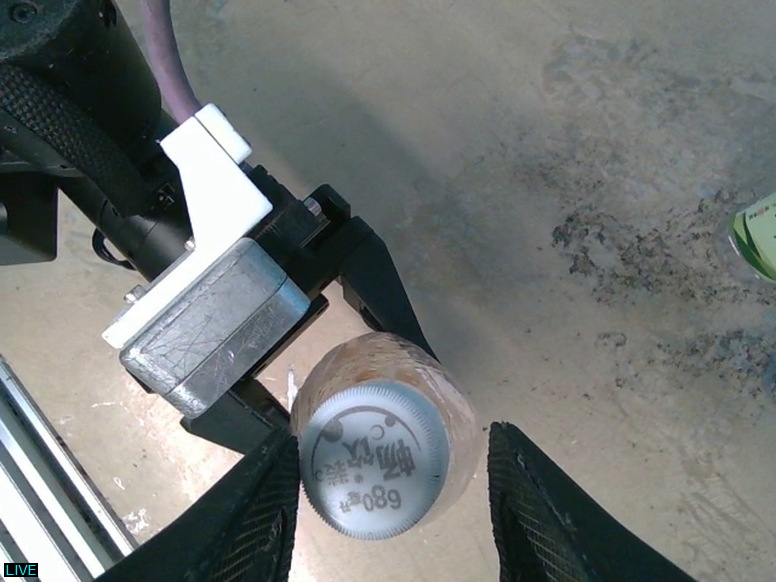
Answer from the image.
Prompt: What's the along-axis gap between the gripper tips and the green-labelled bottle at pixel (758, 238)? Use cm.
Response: 22.5

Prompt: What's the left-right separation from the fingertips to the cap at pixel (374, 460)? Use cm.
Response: 0.4 left

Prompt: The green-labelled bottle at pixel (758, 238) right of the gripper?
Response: yes

